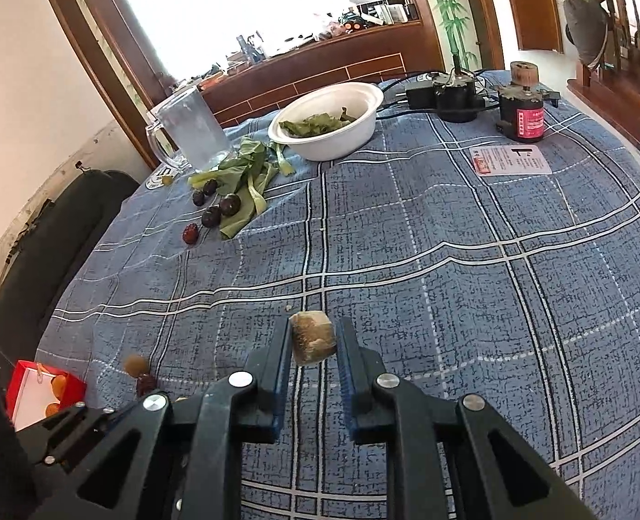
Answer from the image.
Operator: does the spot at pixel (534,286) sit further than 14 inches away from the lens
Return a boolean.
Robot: false
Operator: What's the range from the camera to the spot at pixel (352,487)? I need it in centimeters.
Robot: 11.4 centimeters
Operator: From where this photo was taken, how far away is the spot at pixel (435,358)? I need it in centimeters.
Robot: 14.8 centimeters
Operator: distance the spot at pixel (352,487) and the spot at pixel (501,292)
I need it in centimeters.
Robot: 14.6 centimeters
